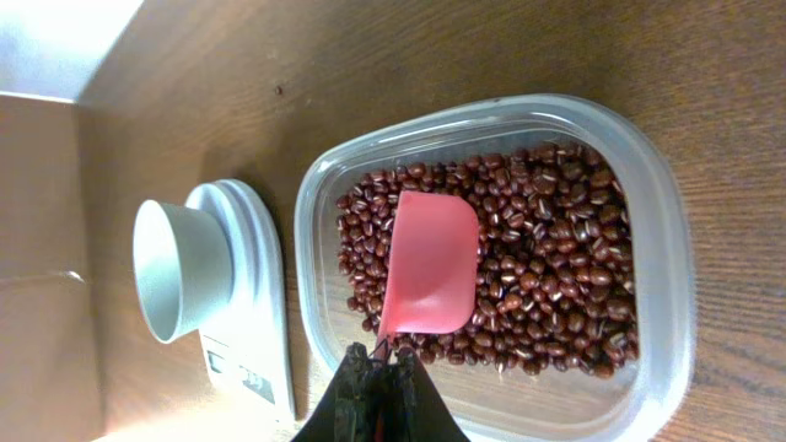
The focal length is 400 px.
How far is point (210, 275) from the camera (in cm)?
31.5
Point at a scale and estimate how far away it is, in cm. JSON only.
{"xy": [243, 332], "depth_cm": 36.2}
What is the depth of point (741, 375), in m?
0.146
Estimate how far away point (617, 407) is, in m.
0.114
